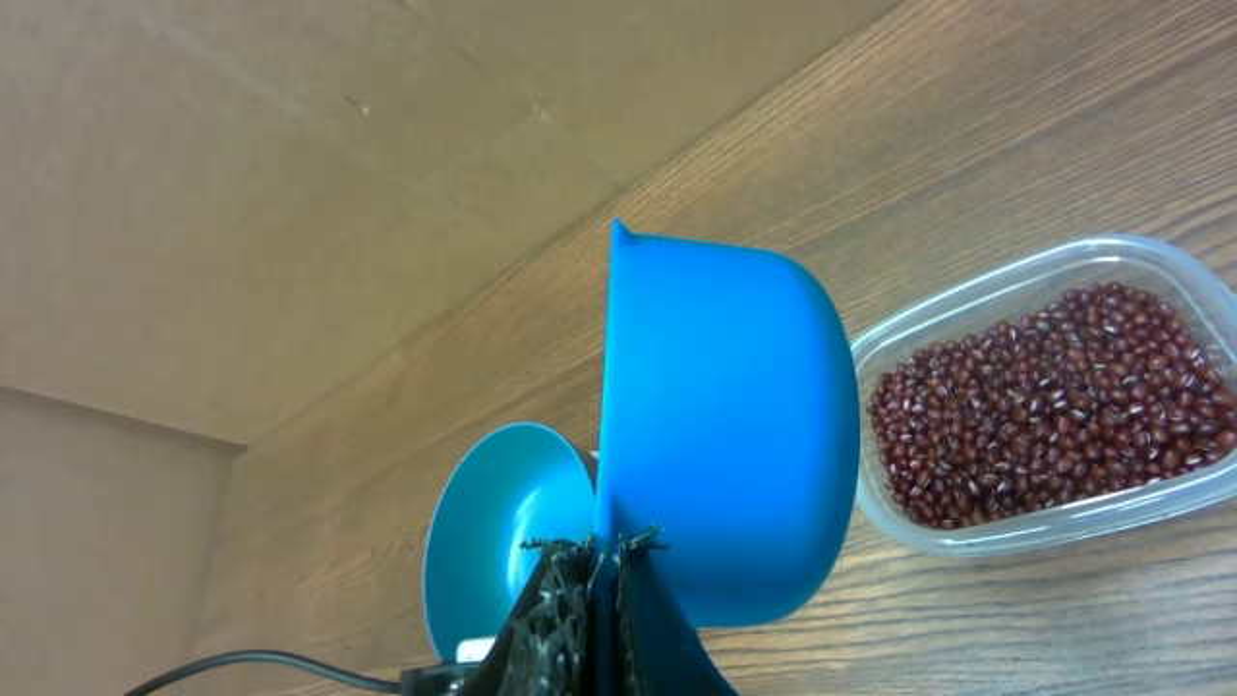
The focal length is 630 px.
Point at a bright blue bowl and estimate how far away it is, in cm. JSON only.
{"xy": [517, 495], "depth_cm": 47.4}
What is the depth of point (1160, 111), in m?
0.332
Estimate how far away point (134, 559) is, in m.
0.892
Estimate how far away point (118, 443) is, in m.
0.916
